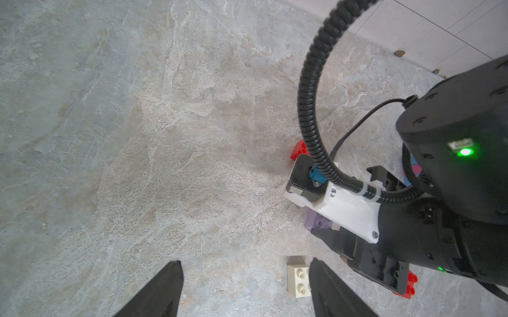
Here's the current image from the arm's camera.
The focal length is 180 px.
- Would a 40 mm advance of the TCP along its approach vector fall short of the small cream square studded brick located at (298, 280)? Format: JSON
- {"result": true}
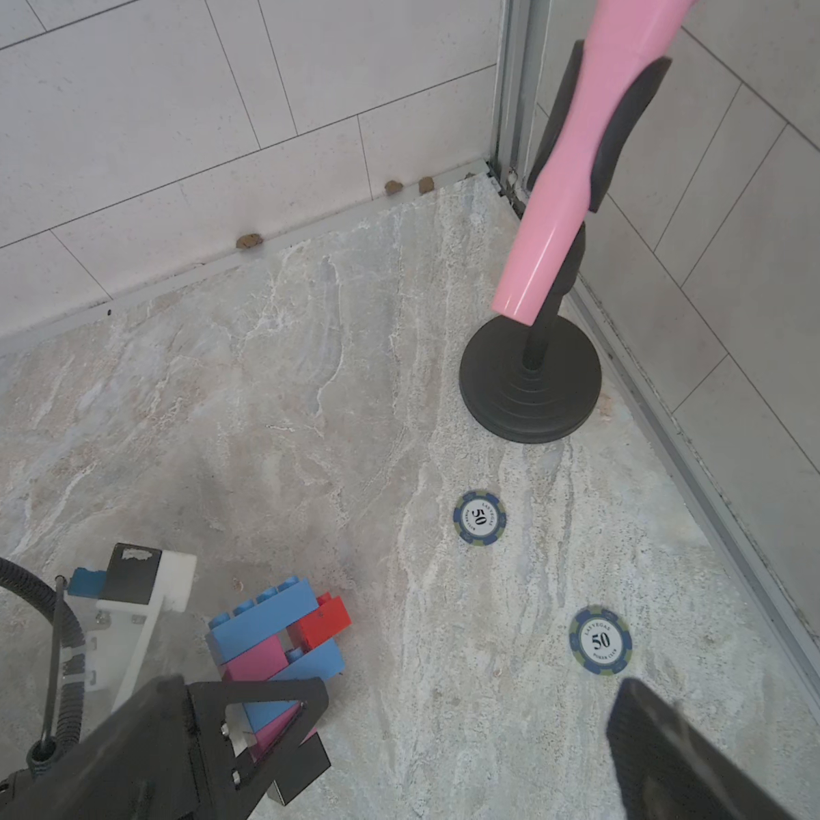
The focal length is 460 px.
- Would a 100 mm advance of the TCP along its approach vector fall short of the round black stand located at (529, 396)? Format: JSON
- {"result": true}
